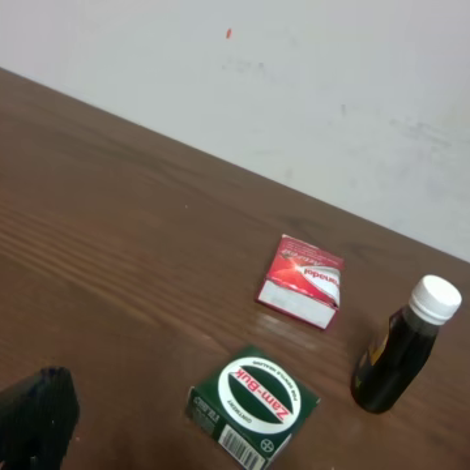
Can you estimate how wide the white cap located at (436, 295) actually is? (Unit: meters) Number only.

0.029

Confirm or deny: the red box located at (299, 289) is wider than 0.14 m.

no

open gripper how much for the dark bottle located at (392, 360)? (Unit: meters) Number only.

0.033

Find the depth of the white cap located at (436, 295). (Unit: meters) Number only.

0.277

